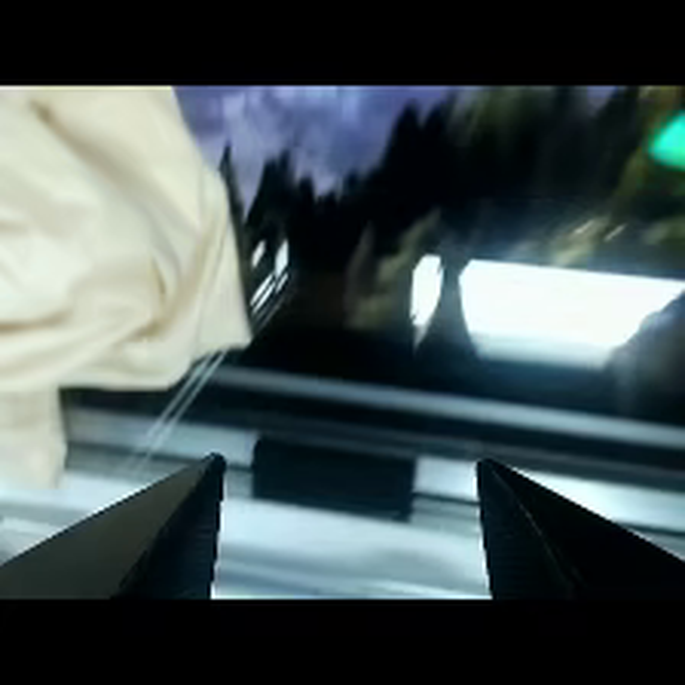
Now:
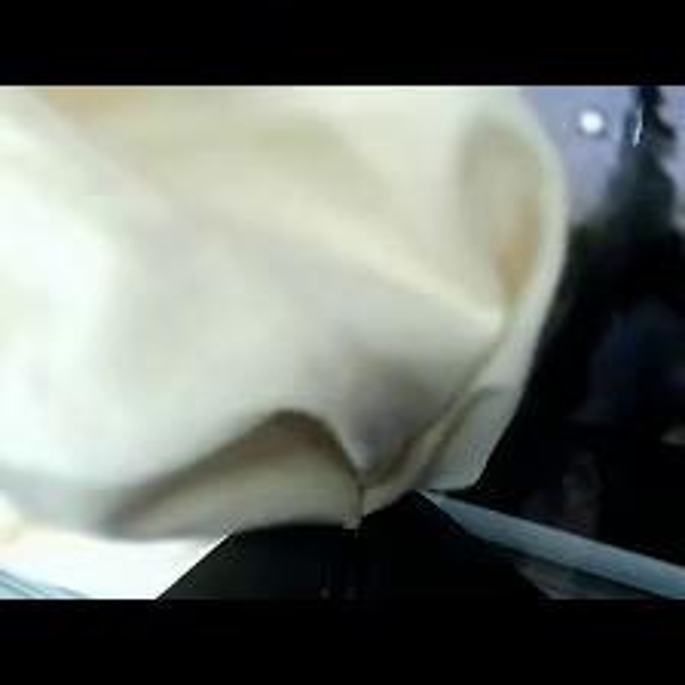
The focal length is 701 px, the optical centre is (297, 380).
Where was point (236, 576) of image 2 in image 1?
on the gripper
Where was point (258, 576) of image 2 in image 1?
on the gripper
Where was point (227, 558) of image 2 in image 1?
on the gripper
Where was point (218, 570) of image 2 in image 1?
on the gripper
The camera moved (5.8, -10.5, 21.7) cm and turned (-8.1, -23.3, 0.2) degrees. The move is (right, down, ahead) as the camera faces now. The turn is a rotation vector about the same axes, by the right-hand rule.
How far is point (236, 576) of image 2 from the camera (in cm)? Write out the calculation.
Same point in image 1: it moves with the camera, so can't triangulate
Depth by eye ≈ 10.8 cm
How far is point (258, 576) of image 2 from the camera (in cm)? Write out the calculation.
Same point in image 1: it moves with the camera, so can't triangulate
Depth by eye ≈ 10.9 cm
